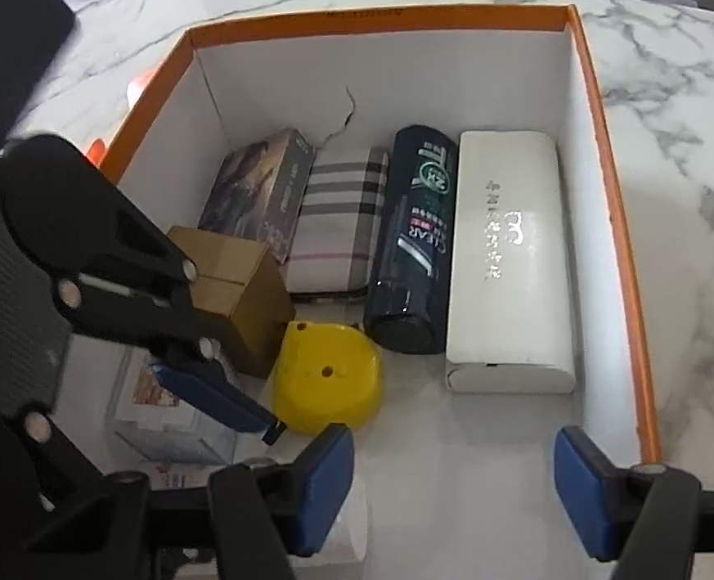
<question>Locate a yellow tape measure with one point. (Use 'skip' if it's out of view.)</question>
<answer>(327,376)</answer>
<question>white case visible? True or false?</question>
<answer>true</answer>
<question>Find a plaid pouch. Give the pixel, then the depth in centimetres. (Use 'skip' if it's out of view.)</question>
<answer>(339,217), 34 cm</answer>
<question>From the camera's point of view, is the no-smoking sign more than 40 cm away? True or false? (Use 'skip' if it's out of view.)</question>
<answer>skip</answer>
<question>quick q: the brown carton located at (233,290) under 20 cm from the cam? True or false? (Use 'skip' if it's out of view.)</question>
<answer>false</answer>
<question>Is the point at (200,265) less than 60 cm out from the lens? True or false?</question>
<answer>true</answer>
